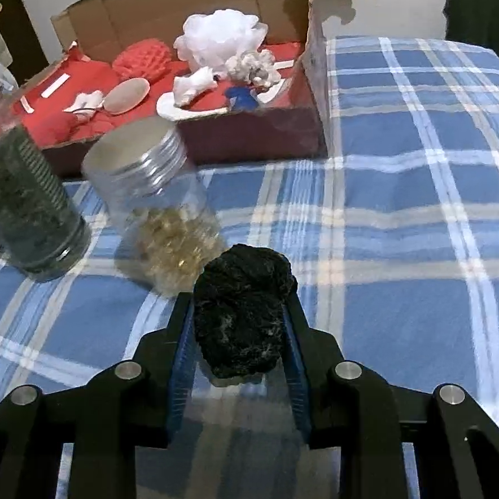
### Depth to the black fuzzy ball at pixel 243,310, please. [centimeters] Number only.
10.1

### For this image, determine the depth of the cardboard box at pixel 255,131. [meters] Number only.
0.205

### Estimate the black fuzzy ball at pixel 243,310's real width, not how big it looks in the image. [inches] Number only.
1.1

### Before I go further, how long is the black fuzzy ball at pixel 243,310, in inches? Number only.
1.7

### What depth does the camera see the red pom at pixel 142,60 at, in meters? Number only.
0.369

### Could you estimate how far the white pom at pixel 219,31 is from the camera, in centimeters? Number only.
32.5

